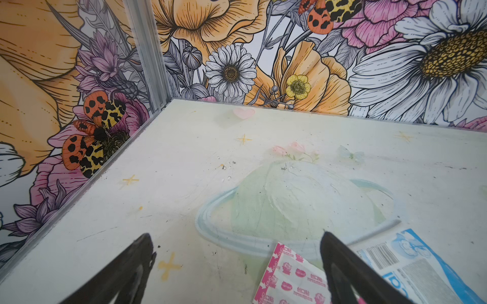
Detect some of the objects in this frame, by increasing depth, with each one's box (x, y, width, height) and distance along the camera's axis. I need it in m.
1. pink patterned packet: [252, 243, 79, 61], 0.167 m
2. blue and white packet: [350, 229, 136, 75], 0.181 m

